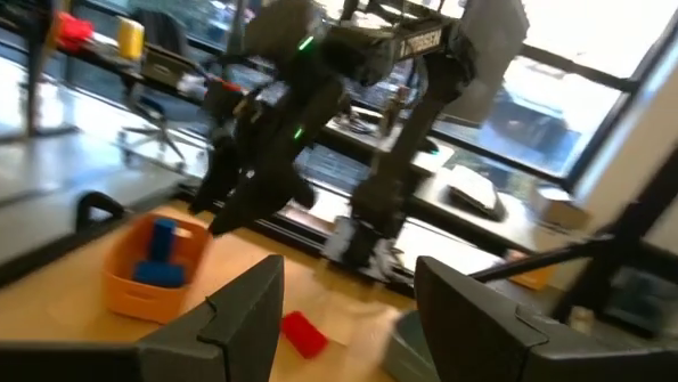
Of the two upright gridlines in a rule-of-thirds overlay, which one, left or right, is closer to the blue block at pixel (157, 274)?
left

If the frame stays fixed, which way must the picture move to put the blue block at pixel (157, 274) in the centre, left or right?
right

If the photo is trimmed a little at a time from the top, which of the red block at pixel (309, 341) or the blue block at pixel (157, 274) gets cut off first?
the blue block

